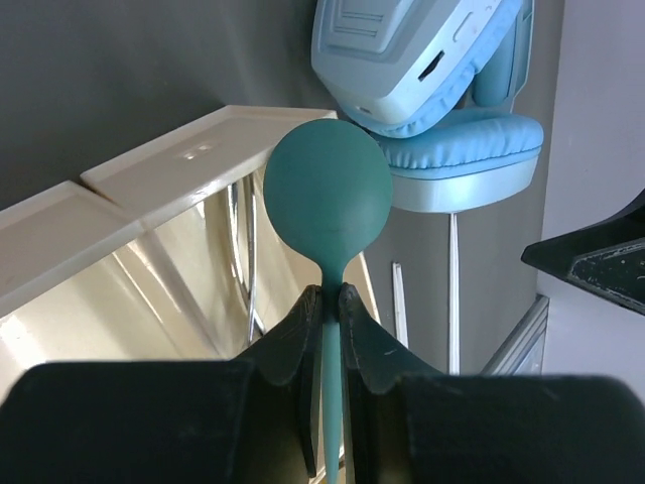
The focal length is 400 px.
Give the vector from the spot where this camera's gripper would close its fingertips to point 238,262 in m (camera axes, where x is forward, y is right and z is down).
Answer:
(0.061, -0.048, -0.009)

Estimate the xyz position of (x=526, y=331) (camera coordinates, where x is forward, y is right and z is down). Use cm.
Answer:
(64.5, 32.8, 14.6)

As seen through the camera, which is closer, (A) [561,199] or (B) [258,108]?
(B) [258,108]

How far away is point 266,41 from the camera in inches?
7.62

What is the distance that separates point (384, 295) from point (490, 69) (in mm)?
197

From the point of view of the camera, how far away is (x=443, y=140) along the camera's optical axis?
0.19 metres

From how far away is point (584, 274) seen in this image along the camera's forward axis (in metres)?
0.22

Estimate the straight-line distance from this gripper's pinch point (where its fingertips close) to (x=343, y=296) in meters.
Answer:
0.02

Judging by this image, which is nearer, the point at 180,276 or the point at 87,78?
the point at 87,78

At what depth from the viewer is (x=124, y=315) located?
0.18 metres

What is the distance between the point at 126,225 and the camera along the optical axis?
3.99 inches

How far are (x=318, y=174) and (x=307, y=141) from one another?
1.1 centimetres

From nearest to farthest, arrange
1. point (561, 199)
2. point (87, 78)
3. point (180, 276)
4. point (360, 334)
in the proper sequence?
1. point (360, 334)
2. point (87, 78)
3. point (180, 276)
4. point (561, 199)

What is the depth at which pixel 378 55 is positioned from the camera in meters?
0.17

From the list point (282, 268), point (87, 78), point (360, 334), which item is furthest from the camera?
point (282, 268)

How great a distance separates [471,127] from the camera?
0.658 ft

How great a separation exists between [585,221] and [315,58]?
526 millimetres

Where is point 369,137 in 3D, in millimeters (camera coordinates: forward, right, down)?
(126, 13, -33)

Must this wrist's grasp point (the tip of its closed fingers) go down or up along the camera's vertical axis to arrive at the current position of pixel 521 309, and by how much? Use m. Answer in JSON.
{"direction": "down", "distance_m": 0.083}

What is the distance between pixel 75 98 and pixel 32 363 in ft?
0.35

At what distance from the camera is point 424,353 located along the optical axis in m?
0.41

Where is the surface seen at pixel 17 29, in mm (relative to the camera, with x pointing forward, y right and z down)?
(131, -104, -71)

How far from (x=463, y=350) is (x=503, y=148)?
1.109 feet

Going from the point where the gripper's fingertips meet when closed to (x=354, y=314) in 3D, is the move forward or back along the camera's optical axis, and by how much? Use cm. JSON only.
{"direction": "back", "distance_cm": 4.0}

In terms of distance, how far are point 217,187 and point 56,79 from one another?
83 mm

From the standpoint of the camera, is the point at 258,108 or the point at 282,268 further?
the point at 282,268

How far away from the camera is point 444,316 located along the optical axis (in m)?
0.42
